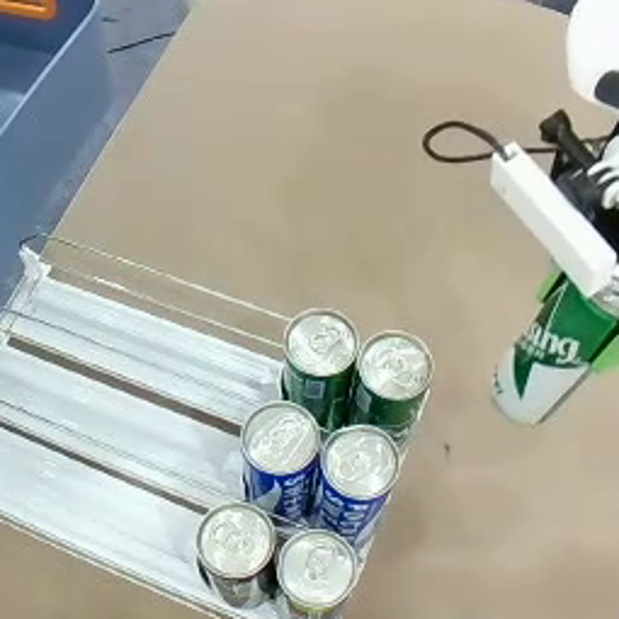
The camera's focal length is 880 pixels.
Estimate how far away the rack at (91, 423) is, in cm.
77.3
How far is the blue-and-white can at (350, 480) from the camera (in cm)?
56.6
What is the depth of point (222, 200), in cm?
82.4
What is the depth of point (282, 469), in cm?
56.0
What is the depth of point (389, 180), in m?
0.819
